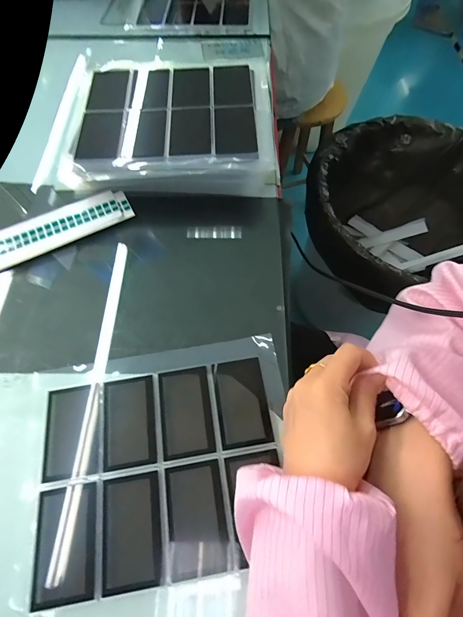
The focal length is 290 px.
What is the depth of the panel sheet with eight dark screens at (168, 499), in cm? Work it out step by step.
Edges: (259, 358), (32, 610)
Actual size ≈ 32.4 cm
Size in the image = √((259 - 32)² + (610 - 358)²) = 339 px
Distance = focal length × actual size / size in the image = 290 × 32.4 / 339 = 27.7 cm
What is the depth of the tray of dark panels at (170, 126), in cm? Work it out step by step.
Edges: (52, 125), (274, 125)
Actual size ≈ 32.3 cm
Size in the image = 274 - 52 = 222 px
Distance = focal length × actual size / size in the image = 290 × 32.3 / 222 = 42.2 cm
